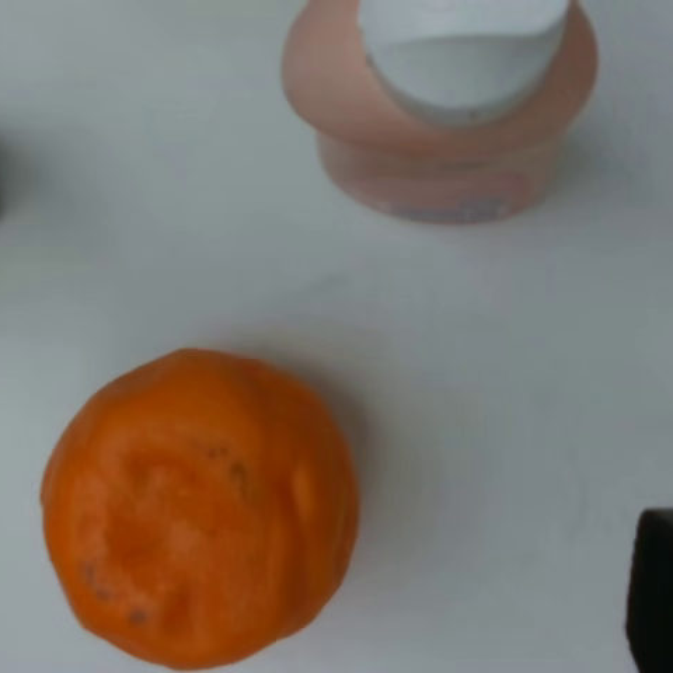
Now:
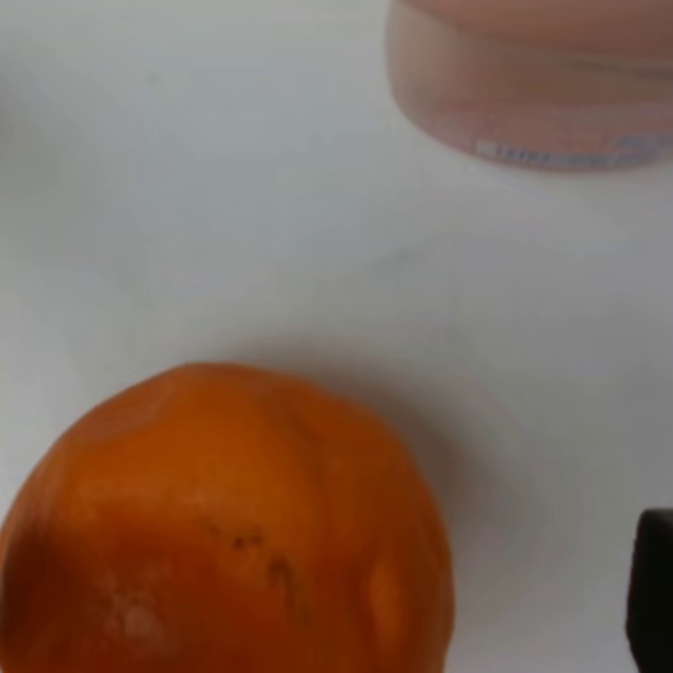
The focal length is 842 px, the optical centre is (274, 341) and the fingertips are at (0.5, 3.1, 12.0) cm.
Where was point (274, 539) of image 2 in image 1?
[235, 451]
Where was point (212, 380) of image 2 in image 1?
[198, 357]
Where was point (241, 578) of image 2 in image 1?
[212, 475]
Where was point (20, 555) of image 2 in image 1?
[65, 471]
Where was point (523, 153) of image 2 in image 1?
[408, 212]
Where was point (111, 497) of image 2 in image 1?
[129, 428]
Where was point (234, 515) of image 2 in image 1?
[210, 437]
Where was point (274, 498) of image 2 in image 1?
[236, 426]
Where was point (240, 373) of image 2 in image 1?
[217, 354]
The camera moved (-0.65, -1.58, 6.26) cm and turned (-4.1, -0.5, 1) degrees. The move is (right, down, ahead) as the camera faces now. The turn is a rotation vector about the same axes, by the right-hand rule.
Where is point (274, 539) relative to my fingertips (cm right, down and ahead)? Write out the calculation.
In image 1: (235, 451)
Lens distortion: small
Corrected for the turn = (235, 451) rotated by (4.1, 0.5, -1) degrees = (244, 391)
Shift in y = 391 - 539 = -148 px
Pixels from centre = 391 - 341 = 50 px
Depth = (focal length × move down - pixels from centre × move ahead) / shift = (842 × (-1.58) - 50 × 6.26) / (-148) = (-1330.36 - 313) / (-148) = -1643.36 / (-148) = 11.1 cm
Right of the camera = (x - centre x) × depth / focal length = (274 - 274) × 11.1 / 842 = 0.0 cm
Down from the camera = (y - centre y) × depth / focal length = (539 - 341) × 11.1 / 842 = 2.6 cm
From the fingertips = (right, down, depth) - fingertips = (0.0, 2.6, 11.1) - (0.5, 3.1, 12.0) = (-0.5, -0.5, -0.9) cm
Between the fingers? yes
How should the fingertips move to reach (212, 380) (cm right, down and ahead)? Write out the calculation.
In image 1: (198, 357)
Lens distortion: small
Corrected for the turn = (198, 357) rotated by (4.1, 0.5, -1) degrees = (205, 298)
Shift in y = 298 - 380 = -82 px
Pixels from centre = 298 - 341 = -43 px
Depth = (focal length × move down - pixels from centre × move ahead) / shift = (842 × (-1.58) - (-43) × 6.26) / (-82) = (-1330.36 - (-269.18)) / (-82) = -1061.18 / (-82) = 12.9 cm
Right of the camera = (x - centre x) × depth / focal length = (212 - 274) × 12.9 / 842 = -0.9 cm
Down from the camera = (y - centre y) × depth / focal length = (380 - 341) × 12.9 / 842 = 0.6 cm
From the fingertips = (right, down, depth) - fingertips = (-0.9, 0.6, 12.9) - (0.5, 3.1, 12.0) = (-1.4, -2.5, 0.9) cm
Between the fingers? no
